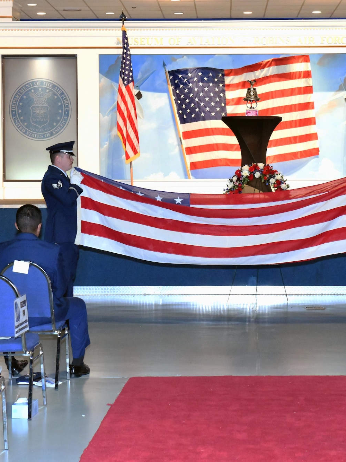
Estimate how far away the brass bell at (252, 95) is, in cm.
821.1
